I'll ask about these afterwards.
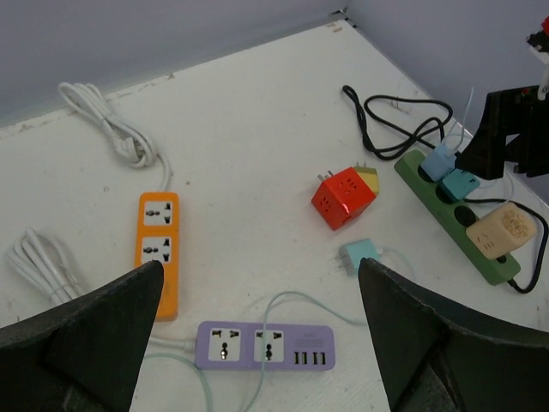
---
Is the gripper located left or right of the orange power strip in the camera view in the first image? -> right
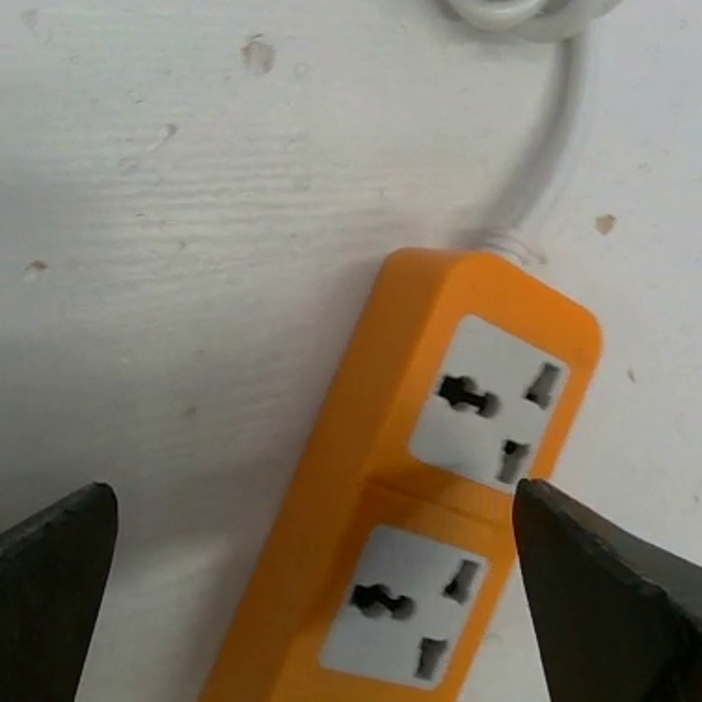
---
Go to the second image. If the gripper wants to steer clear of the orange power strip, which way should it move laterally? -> left
